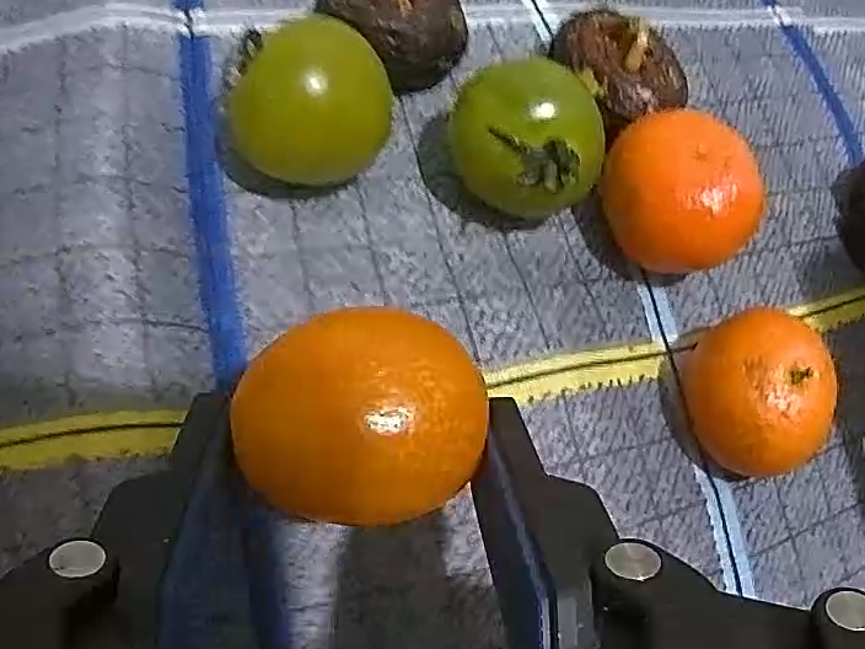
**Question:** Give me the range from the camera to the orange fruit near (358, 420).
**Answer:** 0.101 meters

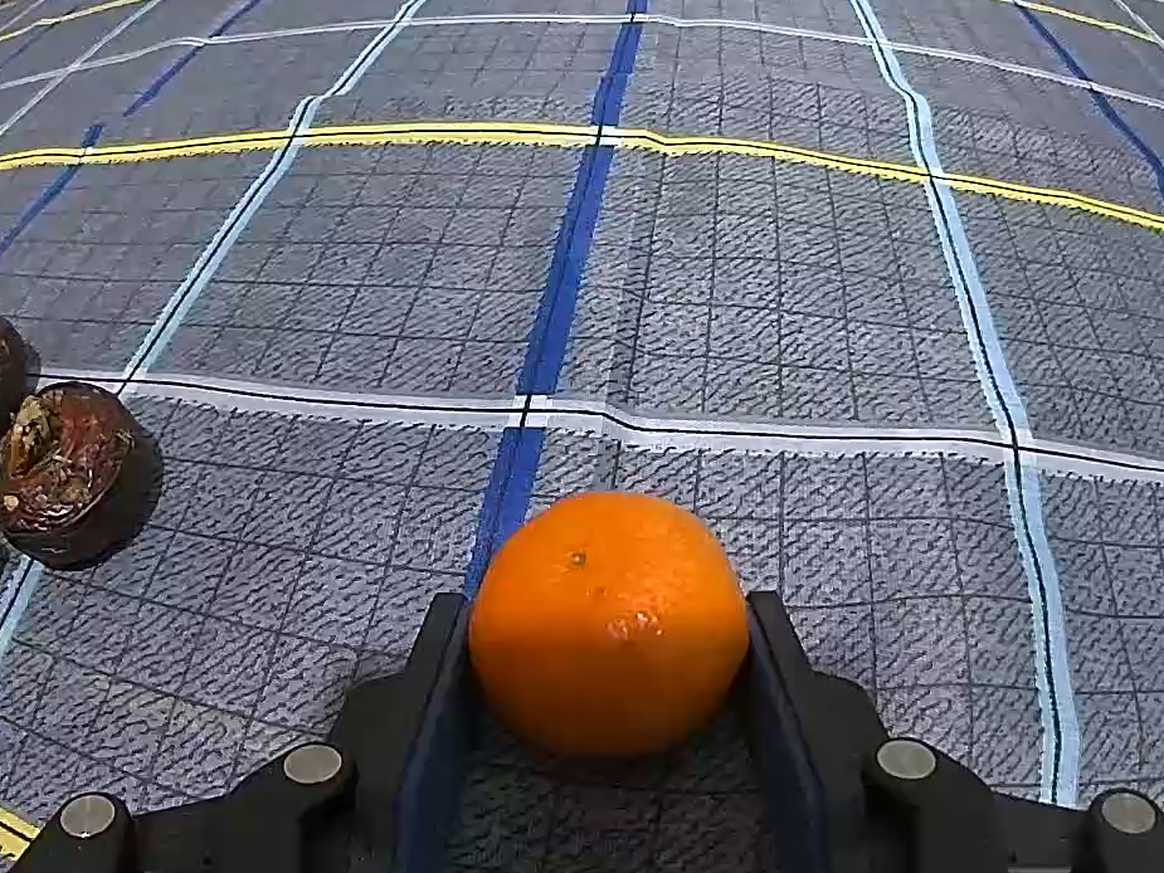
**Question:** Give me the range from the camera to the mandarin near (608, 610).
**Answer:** 0.095 meters

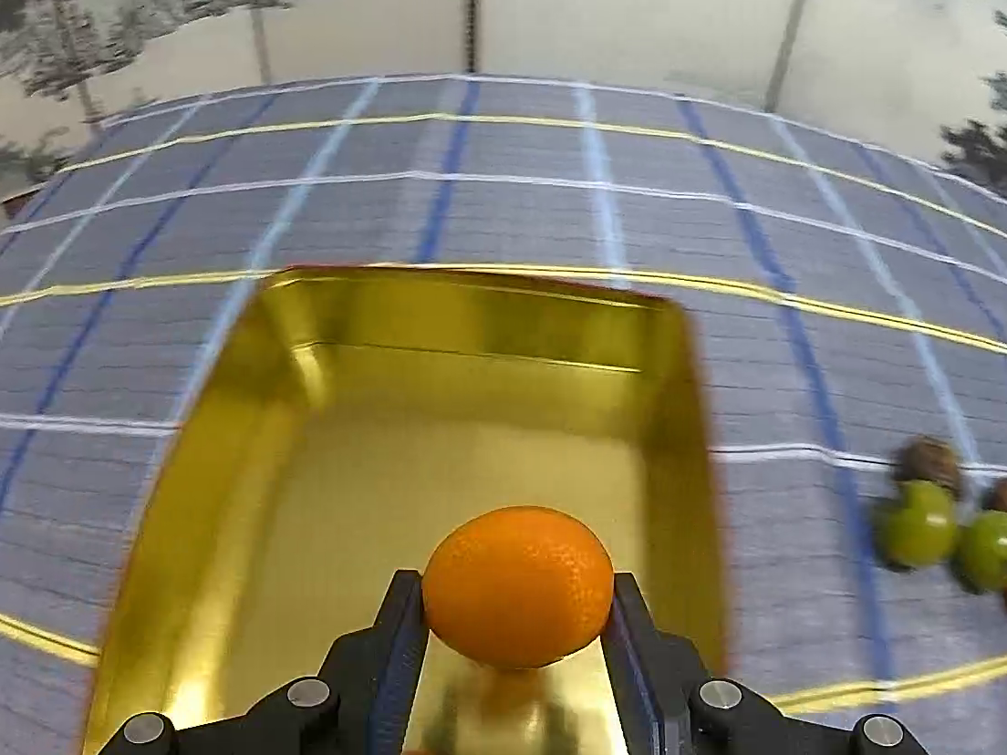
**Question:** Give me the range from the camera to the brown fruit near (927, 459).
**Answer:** 0.207 meters

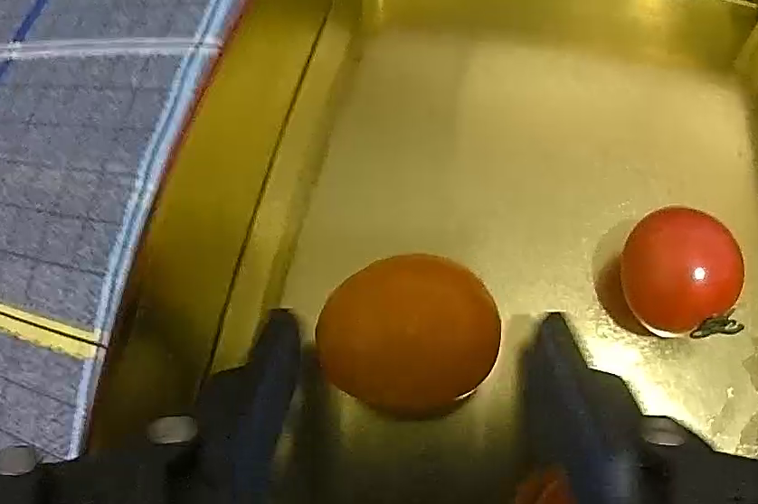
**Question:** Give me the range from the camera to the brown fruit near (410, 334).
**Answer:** 0.105 meters

